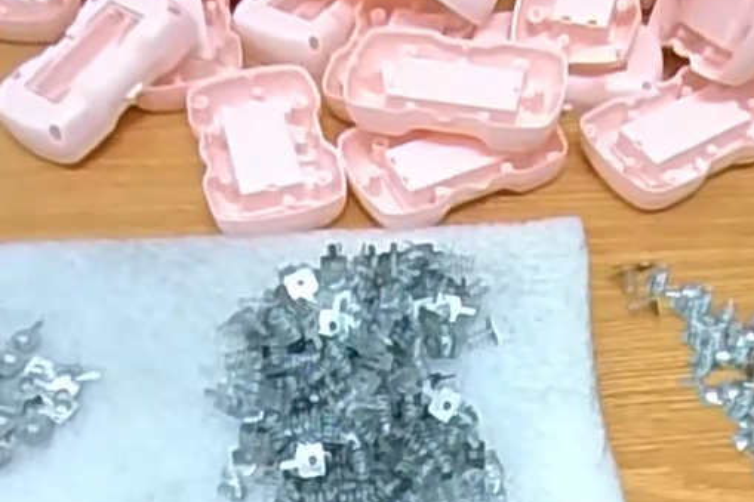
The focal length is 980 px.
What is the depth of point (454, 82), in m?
0.396
